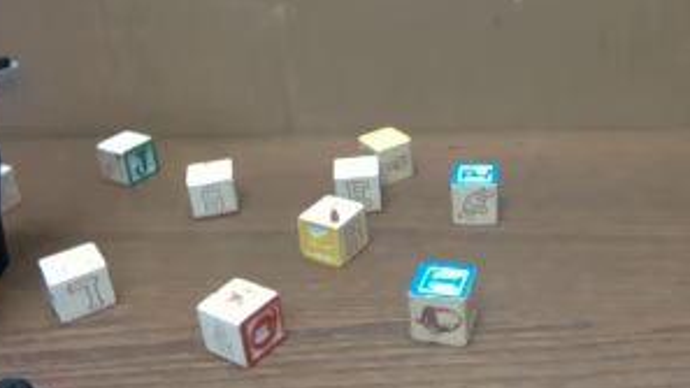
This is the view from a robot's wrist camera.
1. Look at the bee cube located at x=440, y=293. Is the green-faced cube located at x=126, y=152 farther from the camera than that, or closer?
Farther.
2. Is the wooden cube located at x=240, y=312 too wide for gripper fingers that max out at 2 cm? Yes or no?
Yes.
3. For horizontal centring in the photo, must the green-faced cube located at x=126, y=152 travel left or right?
Right.
